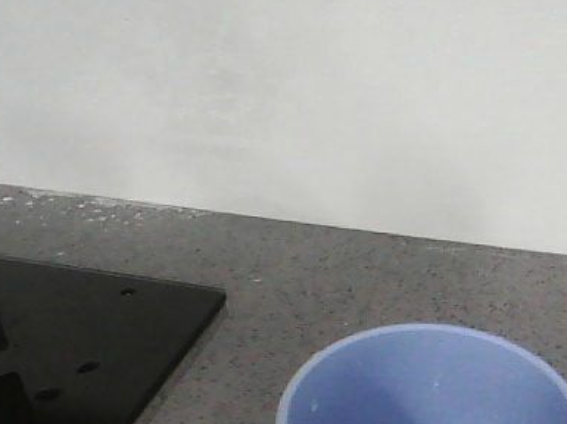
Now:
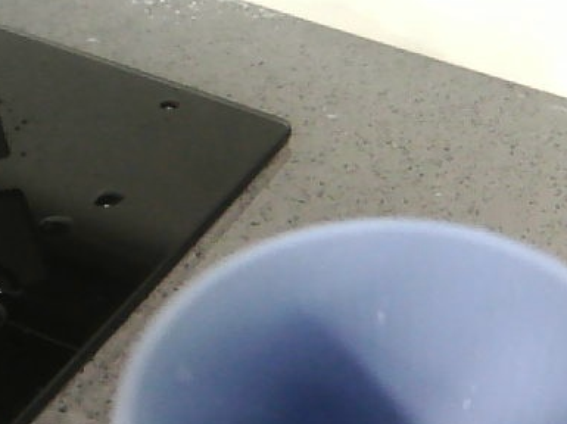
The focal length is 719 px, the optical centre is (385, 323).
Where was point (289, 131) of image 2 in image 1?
[225, 296]
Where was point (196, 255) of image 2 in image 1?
[161, 398]
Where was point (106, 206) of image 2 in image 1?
[86, 373]
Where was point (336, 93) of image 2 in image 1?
[258, 263]
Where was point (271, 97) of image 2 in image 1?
[207, 274]
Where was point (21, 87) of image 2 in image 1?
[8, 297]
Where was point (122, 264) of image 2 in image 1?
[104, 412]
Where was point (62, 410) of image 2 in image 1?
out of view
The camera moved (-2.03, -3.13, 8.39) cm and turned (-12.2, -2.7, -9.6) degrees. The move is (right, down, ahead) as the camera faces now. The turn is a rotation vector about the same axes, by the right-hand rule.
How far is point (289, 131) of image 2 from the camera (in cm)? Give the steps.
In image 1: (225, 296)
Lens distortion: small
Without the rotation = (225, 296) rotated by (12.2, 2.7, 9.6) degrees = (275, 116)
Parallax in y = 116 - 131 = -15 px
Pixels from centre = 116 - 323 = -207 px
Depth = (focal length * move down - pixels from centre * move ahead) / parallax = (719 * (-3.13) - (-207) * 8.39) / (-15) = (-2250.47 - (-1736.73)) / (-15) = -513.74 / (-15) = 34.2 cm
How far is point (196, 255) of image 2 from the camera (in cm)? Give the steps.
In image 1: (161, 398)
Lens distortion: small
Without the rotation = (161, 398) rotated by (12.2, 2.7, 9.6) degrees = (200, 210)
Parallax in y = 210 - 255 = -45 px
Pixels from centre = 210 - 323 = -113 px
Depth = (focal length * move down - pixels from centre * move ahead) / parallax = (719 * (-3.13) - (-113) * 8.39) / (-45) = (-2250.47 - (-948.07)) / (-45) = -1302.4 / (-45) = 28.9 cm
